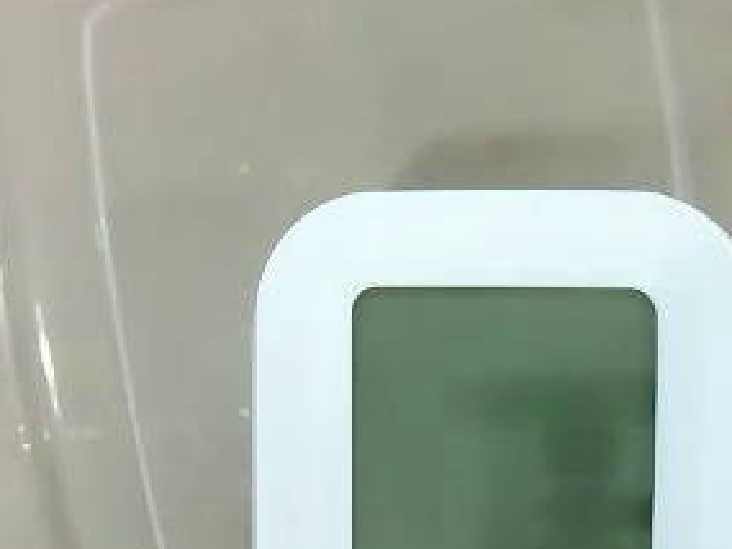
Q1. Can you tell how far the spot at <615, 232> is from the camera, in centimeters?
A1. 10.9

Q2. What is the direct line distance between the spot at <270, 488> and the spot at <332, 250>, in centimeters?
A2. 3.0

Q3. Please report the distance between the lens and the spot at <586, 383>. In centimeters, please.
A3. 10.7

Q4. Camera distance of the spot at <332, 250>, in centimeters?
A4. 11.5

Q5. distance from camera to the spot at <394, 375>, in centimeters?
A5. 11.2

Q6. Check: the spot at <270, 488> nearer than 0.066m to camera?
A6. no

